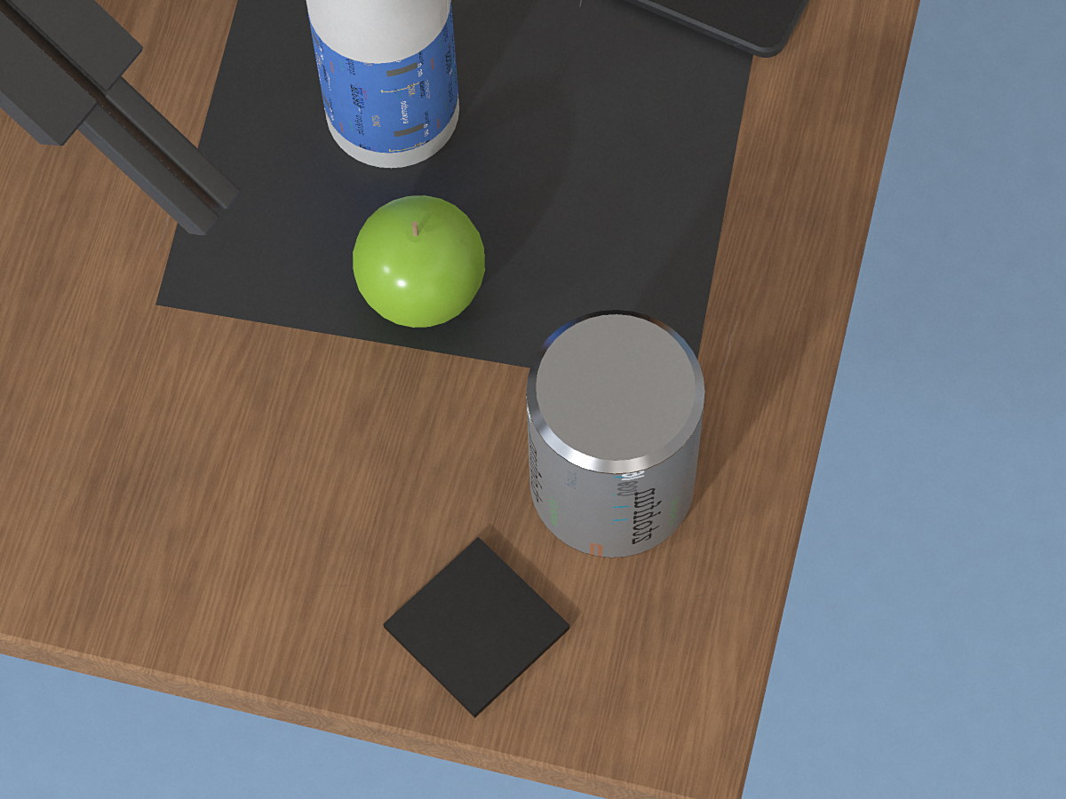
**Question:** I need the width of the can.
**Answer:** Approximately 7cm

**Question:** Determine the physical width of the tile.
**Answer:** Approximately 6cm

